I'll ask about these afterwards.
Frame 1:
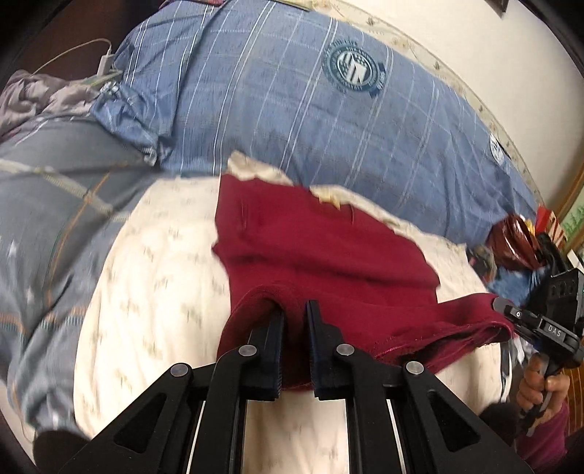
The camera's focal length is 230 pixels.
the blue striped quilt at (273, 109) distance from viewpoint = 0.422 m
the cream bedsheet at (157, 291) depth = 0.226 m
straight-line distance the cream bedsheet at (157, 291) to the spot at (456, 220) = 0.834 m
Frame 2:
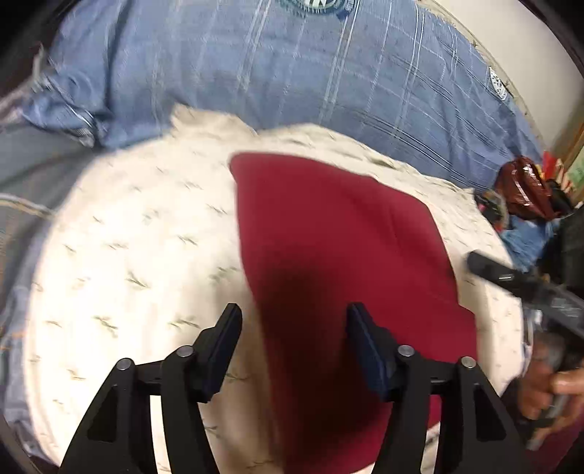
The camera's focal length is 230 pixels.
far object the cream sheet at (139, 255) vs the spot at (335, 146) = the spot at (335, 146)
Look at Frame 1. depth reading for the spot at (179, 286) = 0.246 m
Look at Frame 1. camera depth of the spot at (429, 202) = 0.581 m
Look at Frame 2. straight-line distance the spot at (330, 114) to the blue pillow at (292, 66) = 0.088 m
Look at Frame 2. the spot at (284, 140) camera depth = 0.277 m
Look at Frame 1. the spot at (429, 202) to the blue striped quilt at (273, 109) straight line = 0.504 m
